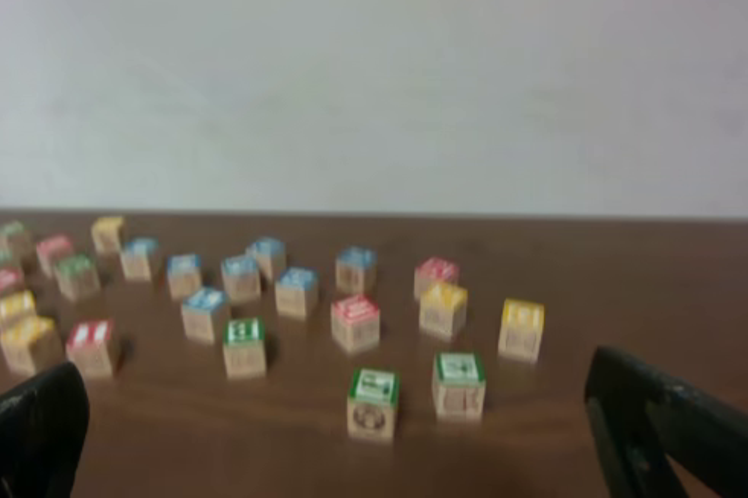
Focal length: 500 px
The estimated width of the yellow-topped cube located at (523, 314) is 3 cm.
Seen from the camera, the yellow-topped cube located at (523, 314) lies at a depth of 38 cm.
